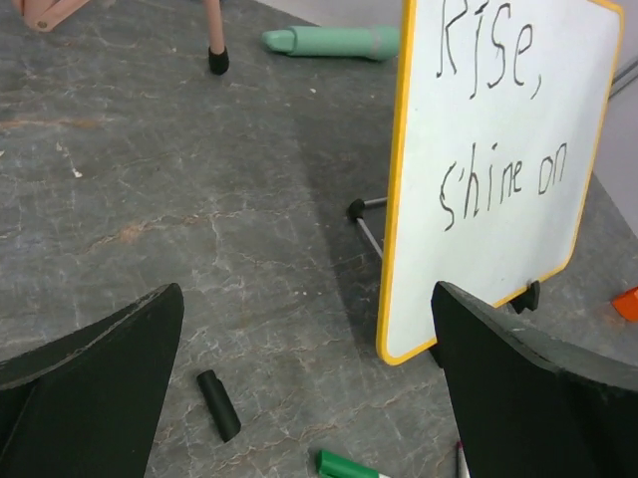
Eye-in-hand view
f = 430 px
1. From where the camera stands, is the point at <131, 356> or the point at <111, 37> closer?
point at <131, 356>
2. Which one is farther, camera-wise: the point at <497, 343> or the point at <182, 438>?
point at <182, 438>
3. Which object has the greater depth, the point at <218, 43> or the point at <487, 101>?
point at <218, 43>
